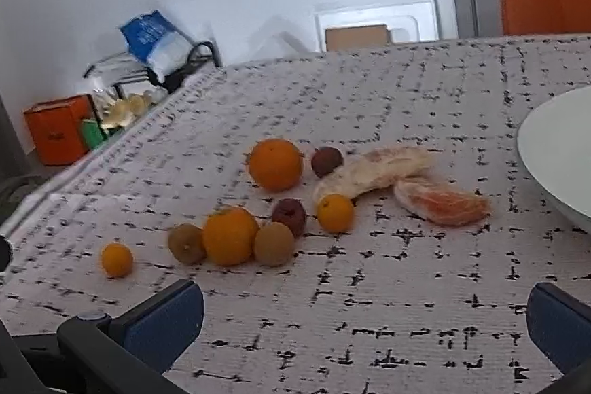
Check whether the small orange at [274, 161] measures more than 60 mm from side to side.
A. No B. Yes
A.
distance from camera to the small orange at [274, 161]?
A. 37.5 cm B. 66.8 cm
A.
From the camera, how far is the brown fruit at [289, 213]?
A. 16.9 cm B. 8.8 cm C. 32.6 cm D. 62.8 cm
C.
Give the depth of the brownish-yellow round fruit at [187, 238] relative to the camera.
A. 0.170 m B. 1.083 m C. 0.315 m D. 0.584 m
C.
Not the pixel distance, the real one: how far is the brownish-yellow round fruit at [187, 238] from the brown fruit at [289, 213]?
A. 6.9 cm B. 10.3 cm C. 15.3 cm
A.
